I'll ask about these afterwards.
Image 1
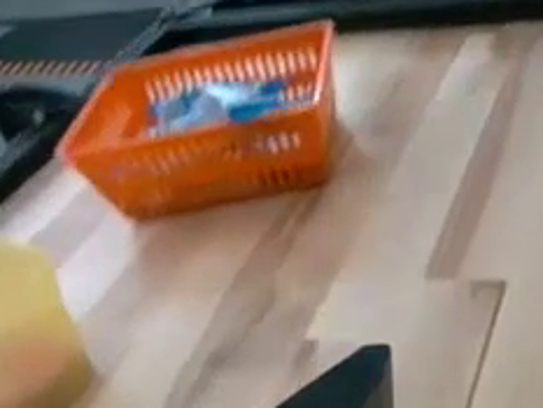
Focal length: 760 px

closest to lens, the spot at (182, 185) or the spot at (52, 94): The spot at (182, 185)
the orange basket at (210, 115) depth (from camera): 459 millimetres
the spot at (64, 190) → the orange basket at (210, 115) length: 143 millimetres
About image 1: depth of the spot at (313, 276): 385 millimetres
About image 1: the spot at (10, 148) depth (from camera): 592 millimetres
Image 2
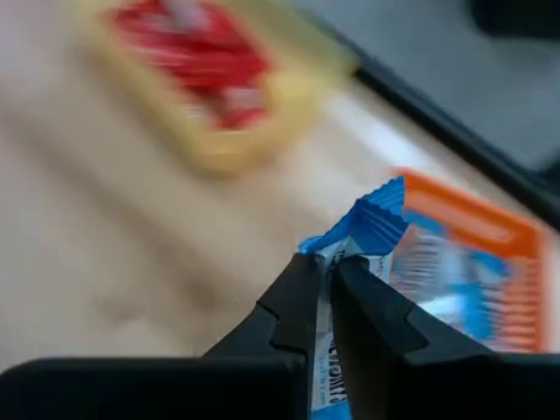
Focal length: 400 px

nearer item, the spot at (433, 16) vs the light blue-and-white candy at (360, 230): The light blue-and-white candy at (360, 230)
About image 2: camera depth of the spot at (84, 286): 240 millimetres
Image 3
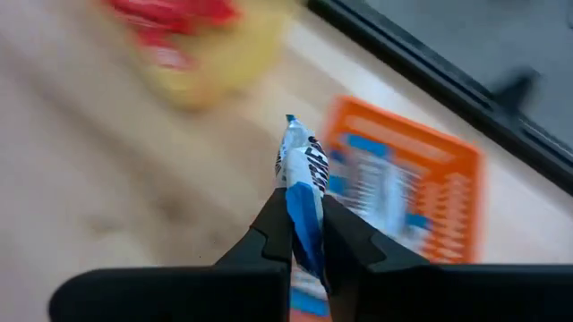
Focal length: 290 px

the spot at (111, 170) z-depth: 222 millimetres
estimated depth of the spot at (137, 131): 236 millimetres
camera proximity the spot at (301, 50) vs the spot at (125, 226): The spot at (125, 226)
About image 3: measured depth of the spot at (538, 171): 271 millimetres
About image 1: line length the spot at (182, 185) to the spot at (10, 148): 188 millimetres
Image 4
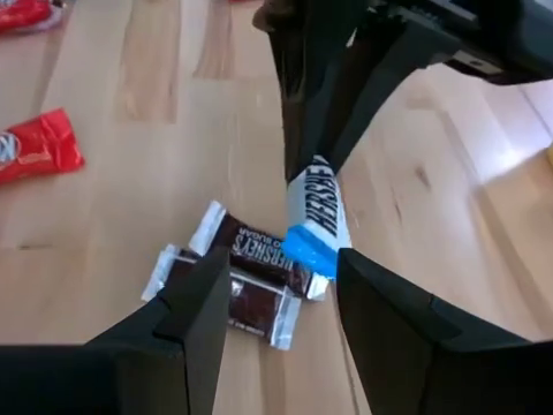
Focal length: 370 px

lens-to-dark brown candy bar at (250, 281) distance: 191 millimetres
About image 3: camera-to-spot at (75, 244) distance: 200 millimetres
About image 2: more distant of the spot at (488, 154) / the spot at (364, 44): The spot at (364, 44)
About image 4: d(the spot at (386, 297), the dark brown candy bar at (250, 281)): 121 millimetres
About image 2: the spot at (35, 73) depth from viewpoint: 301 millimetres
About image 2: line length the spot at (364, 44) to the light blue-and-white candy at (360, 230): 1855 millimetres
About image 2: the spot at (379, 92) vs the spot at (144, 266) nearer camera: The spot at (144, 266)
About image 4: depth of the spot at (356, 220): 238 millimetres
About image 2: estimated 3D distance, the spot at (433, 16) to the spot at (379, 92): 1956 millimetres
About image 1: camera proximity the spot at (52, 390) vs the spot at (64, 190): The spot at (52, 390)
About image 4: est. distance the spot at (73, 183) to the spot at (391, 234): 193 millimetres
